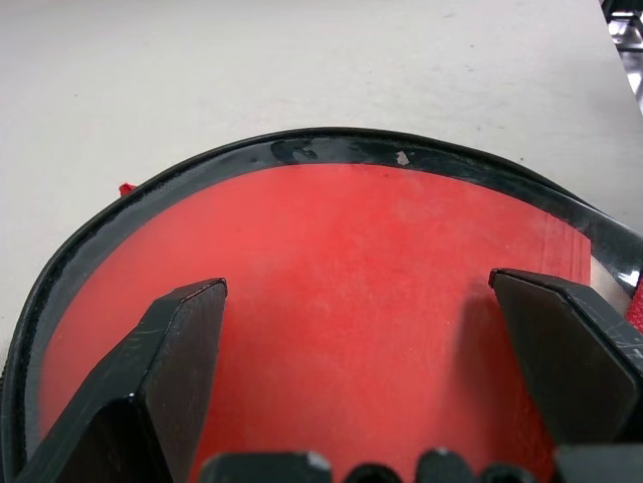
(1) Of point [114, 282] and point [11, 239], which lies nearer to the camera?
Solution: point [114, 282]
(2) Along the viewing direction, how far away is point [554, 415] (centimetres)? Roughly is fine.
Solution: roughly 8 cm
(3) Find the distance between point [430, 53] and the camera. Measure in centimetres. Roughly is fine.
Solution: roughly 24 cm
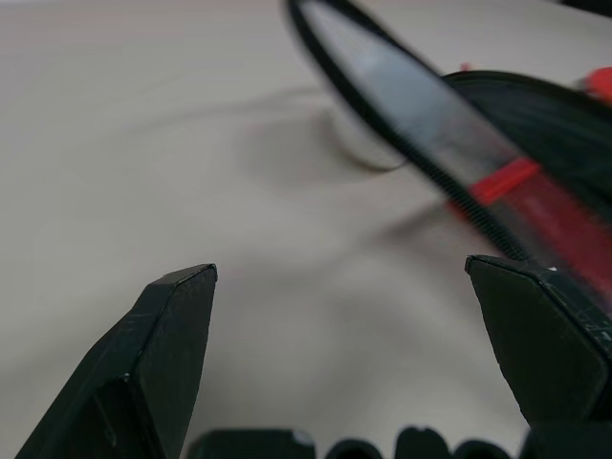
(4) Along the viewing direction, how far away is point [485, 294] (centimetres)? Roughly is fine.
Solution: roughly 10 cm
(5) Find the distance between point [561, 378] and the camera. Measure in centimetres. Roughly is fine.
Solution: roughly 7 cm
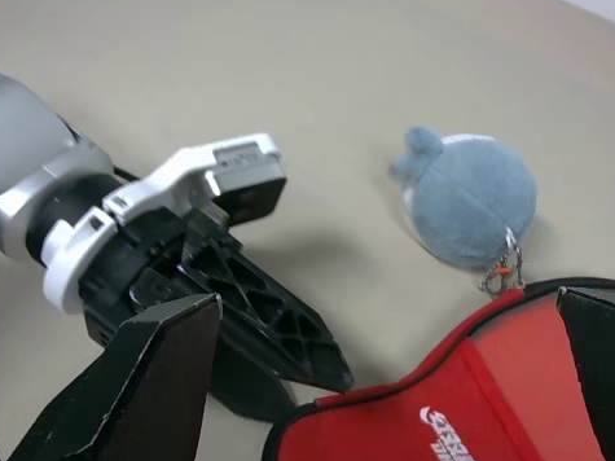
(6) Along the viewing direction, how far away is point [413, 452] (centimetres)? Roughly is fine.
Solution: roughly 21 cm
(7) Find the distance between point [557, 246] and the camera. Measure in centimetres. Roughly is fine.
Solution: roughly 31 cm
